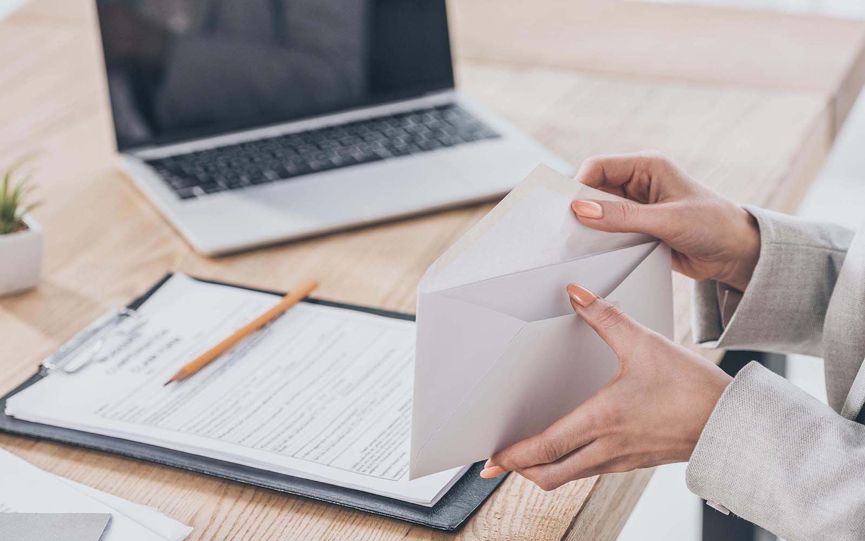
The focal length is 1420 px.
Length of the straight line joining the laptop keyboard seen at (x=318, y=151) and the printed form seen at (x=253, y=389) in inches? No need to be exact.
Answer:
12
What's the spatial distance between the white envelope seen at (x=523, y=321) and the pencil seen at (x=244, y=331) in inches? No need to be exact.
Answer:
9
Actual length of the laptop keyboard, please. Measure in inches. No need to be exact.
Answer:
10
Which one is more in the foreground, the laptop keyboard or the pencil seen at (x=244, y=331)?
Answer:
pencil
